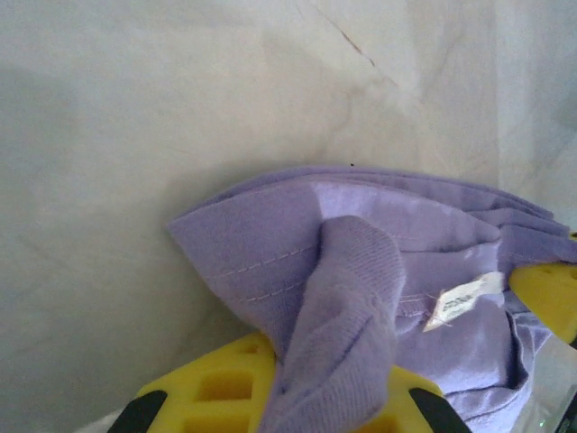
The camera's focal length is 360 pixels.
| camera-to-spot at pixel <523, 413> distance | 13 inches |
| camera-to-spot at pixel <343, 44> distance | 4 inches |
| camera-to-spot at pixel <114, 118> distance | 3 inches |
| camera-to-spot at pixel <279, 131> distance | 4 inches |
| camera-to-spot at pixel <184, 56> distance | 3 inches |
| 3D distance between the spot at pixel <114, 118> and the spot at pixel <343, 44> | 3 inches |
